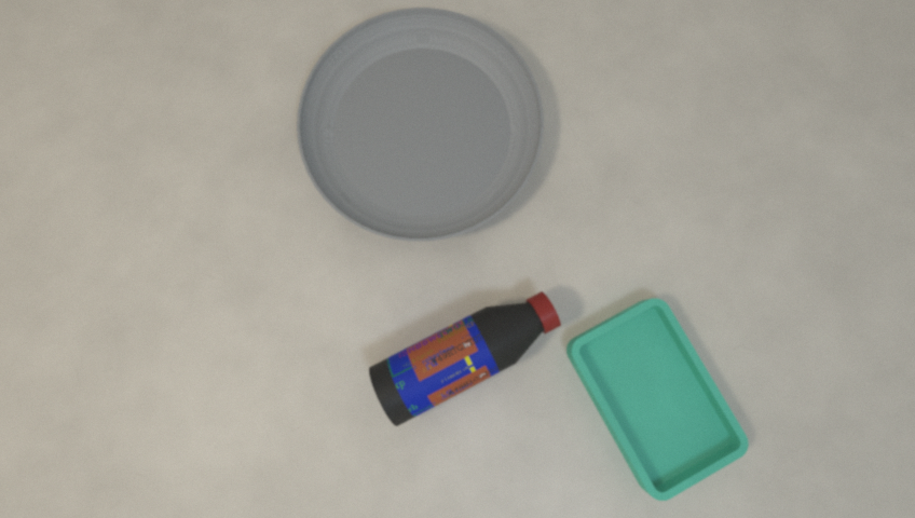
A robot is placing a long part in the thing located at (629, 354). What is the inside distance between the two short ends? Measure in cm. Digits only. 12.0
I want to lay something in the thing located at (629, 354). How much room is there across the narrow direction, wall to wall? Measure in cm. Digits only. 7.4
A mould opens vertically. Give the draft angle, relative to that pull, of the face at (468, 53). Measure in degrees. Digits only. 62
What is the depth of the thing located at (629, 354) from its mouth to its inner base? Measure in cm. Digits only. 1.3
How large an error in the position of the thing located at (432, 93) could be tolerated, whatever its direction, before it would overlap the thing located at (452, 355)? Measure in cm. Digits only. 5.9
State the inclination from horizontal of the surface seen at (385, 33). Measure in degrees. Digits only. 37
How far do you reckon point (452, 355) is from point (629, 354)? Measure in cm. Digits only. 14.6
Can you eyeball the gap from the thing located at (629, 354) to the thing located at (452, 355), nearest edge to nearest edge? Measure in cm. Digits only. 1.7
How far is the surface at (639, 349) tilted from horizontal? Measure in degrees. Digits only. 0
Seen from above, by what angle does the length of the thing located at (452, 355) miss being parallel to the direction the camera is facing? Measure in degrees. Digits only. 63
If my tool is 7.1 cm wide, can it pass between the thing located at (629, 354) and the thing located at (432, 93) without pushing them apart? Yes.
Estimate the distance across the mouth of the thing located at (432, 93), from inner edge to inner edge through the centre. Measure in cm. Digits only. 19.6
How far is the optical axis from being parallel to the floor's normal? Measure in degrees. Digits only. 9
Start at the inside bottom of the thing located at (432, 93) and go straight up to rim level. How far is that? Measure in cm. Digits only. 1.9
